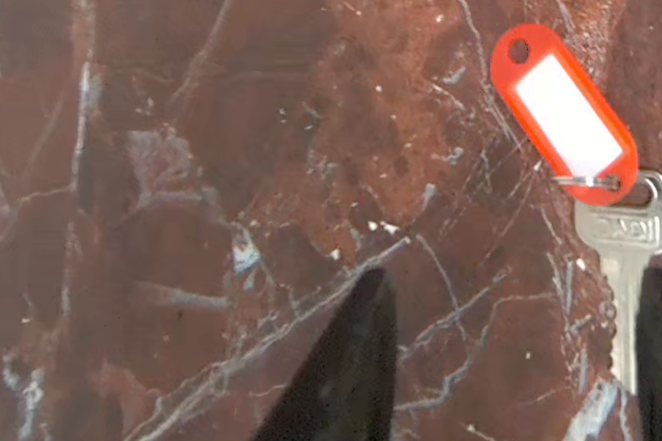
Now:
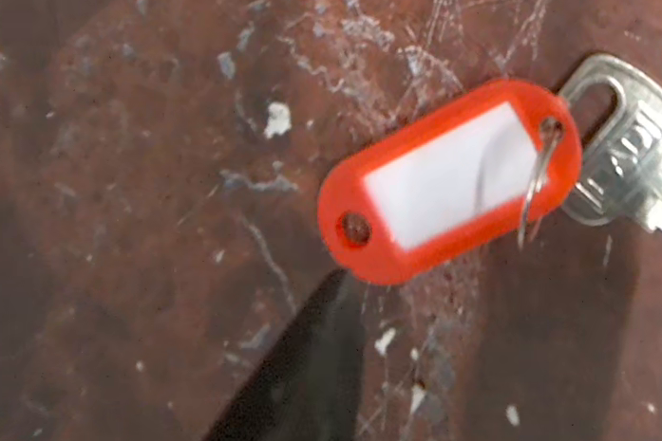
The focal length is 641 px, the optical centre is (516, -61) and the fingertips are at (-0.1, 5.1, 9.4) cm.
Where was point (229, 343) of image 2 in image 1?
[437, 78]
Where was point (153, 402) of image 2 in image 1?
[383, 114]
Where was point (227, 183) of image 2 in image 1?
out of view
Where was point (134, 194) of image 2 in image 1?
out of view
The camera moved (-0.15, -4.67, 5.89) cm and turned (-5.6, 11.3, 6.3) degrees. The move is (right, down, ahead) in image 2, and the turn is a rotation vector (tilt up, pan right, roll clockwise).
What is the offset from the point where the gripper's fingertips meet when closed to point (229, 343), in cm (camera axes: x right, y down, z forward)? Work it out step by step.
In image 1: (437, 78)
Lens distortion: small
Without the rotation = (437, 78) rotated by (5.6, -11.3, -6.3) degrees = (319, 33)
Parallax in y = 33 - 343 = -310 px
Pixels from centre = 33 - (-61) = 94 px
Depth = (focal length * move down - pixels from centre * move ahead) / parallax = (641 * (-4.67) - 94 * 5.89) / (-310) = (-2993.47 - 553.66) / (-310) = -3547.13 / (-310) = 11.4 cm
Right of the camera: about -5.1 cm
Down from the camera: about 6.7 cm
From the fingertips = (right, down, depth) - fingertips = (-5.1, 6.7, 11.4) - (-0.1, 5.1, 9.4) = (-5.0, 1.6, 2.0) cm
Is that point where the fingertips would close? no
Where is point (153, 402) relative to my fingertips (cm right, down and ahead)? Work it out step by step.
In image 1: (383, 114)
Lens distortion: small
Without the rotation = (383, 114) rotated by (5.6, -11.3, -6.3) degrees = (267, 77)
Parallax in y = 77 - 402 = -325 px
Pixels from centre = 77 - (-61) = 138 px
Depth = (focal length * move down - pixels from centre * move ahead) / parallax = (641 * (-4.67) - 138 * 5.89) / (-325) = (-2993.47 - 812.82) / (-325) = -3806.29 / (-325) = 11.7 cm
Right of the camera: about -6.7 cm
Down from the camera: about 7.9 cm
From the fingertips = (right, down, depth) - fingertips = (-6.7, 7.9, 11.7) - (-0.1, 5.1, 9.4) = (-6.6, 2.8, 2.3) cm
Is that point where the fingertips would close? no
